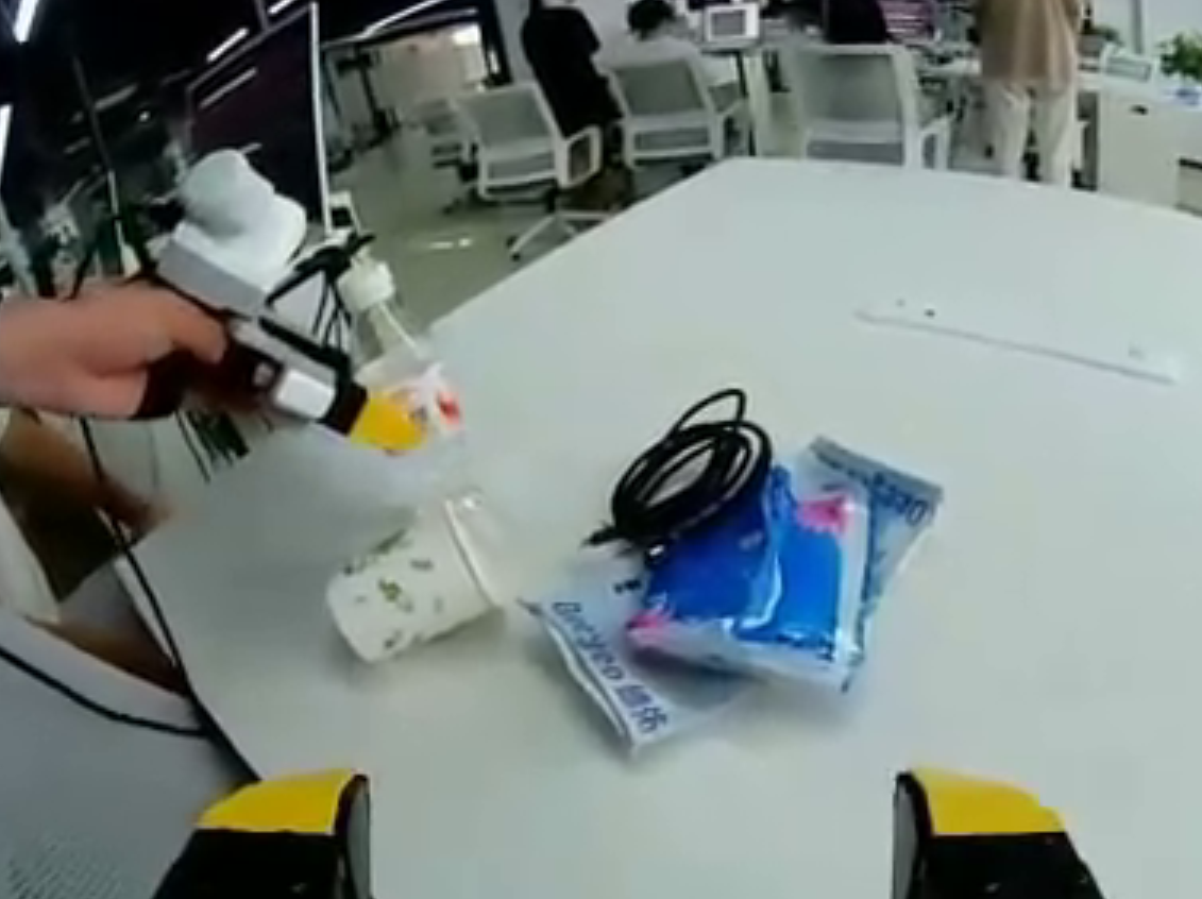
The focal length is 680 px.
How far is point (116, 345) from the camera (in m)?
0.263
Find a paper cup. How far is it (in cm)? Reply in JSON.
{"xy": [412, 588], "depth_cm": 32.4}
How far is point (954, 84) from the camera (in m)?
2.339
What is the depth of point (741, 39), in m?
3.028
